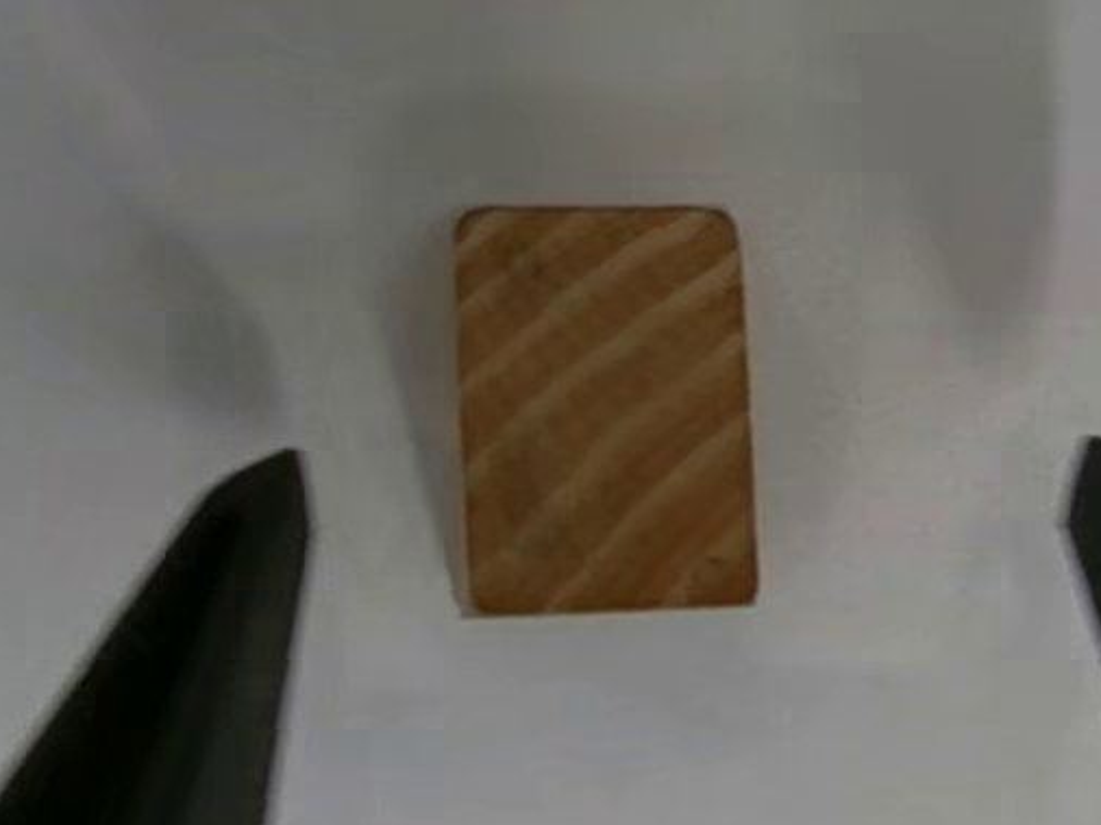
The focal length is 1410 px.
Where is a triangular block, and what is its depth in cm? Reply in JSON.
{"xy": [605, 408], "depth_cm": 12.2}
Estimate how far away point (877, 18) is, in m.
0.115
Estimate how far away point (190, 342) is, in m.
0.127
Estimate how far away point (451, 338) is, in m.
0.130
